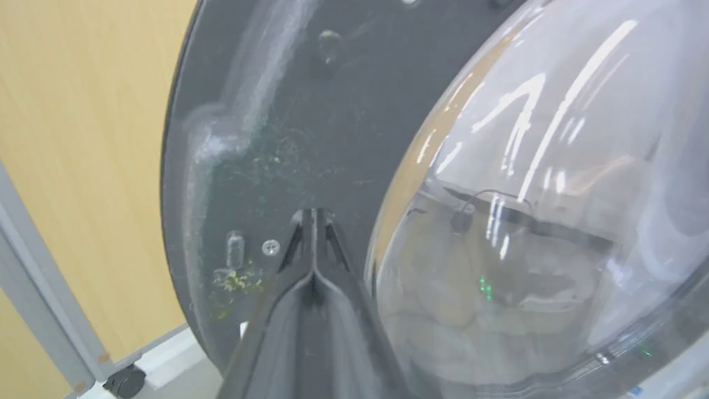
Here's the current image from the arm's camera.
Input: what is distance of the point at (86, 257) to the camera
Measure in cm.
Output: 56.0 cm.
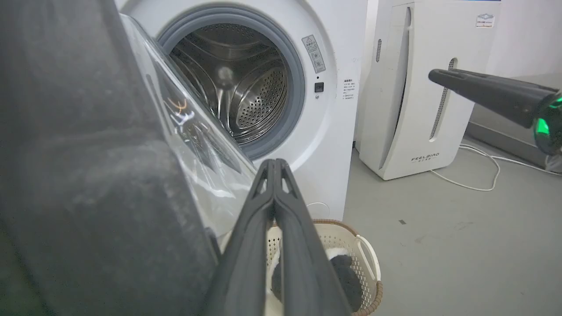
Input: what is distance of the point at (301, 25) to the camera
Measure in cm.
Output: 43.0 cm.
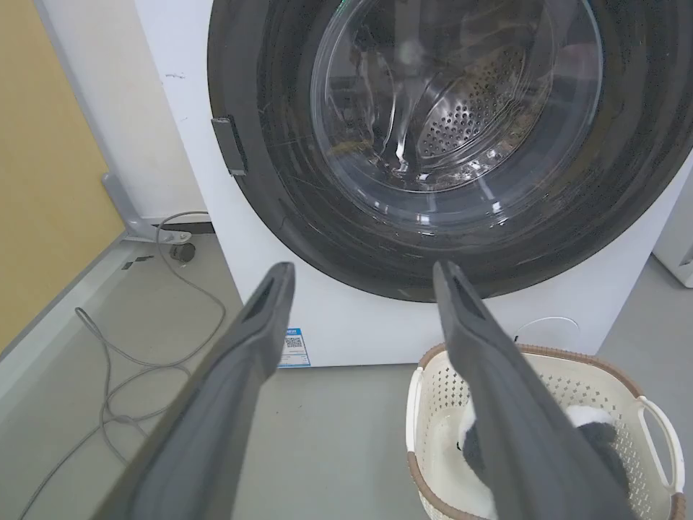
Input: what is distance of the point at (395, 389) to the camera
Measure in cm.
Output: 64.4 cm.
